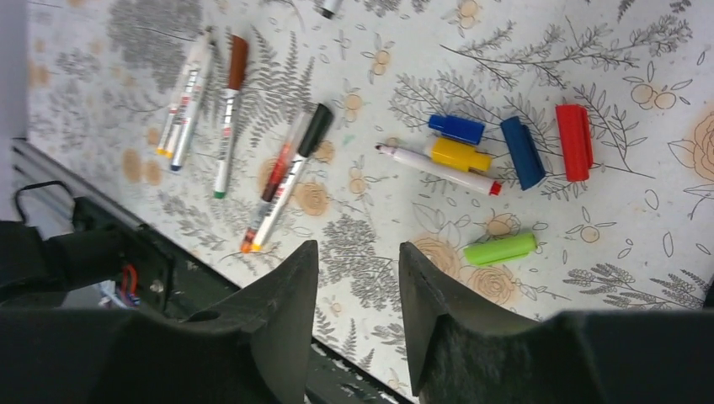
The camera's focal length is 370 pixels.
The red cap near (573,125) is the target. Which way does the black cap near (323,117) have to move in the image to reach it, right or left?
right
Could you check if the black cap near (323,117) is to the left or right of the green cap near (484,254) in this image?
left
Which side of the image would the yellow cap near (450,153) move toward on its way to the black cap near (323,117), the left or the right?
left
